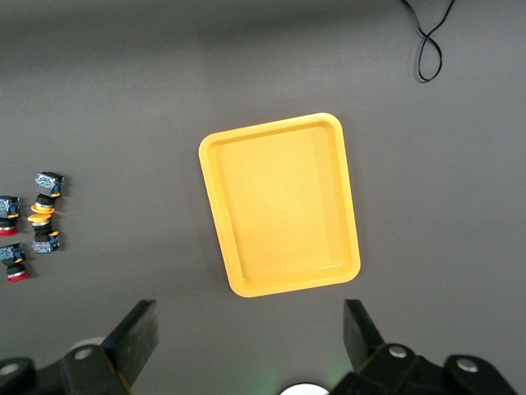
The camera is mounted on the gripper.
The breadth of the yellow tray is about 265 mm.
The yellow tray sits 622 mm from the camera.
